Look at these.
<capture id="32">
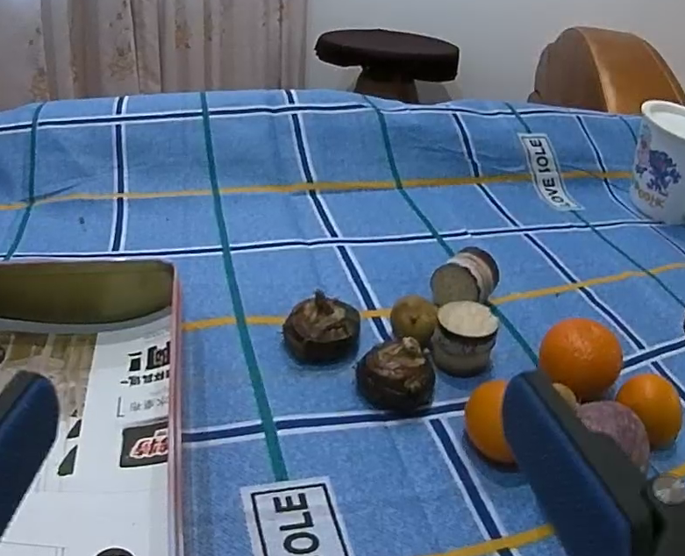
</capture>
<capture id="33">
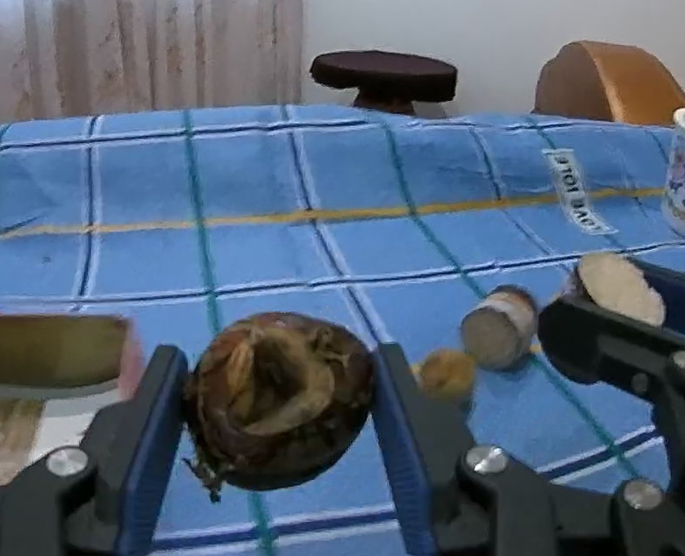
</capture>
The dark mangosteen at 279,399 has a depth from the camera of 4 in.
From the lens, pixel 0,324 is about 8 in away.
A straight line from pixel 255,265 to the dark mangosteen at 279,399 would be 9 in long.
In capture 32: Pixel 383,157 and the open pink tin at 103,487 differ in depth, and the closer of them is the open pink tin at 103,487.
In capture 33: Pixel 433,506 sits 3 in from the camera.
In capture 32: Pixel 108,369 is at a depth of 10 in.
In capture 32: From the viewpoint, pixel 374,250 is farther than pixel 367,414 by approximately 5 in.
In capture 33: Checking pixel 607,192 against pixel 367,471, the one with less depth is pixel 367,471.
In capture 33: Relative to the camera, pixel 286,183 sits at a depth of 15 in.
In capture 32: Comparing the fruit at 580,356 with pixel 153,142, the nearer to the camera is the fruit at 580,356.
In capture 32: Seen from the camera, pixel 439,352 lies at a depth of 11 in.
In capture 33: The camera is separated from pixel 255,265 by 13 in.
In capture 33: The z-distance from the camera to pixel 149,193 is 14 in.
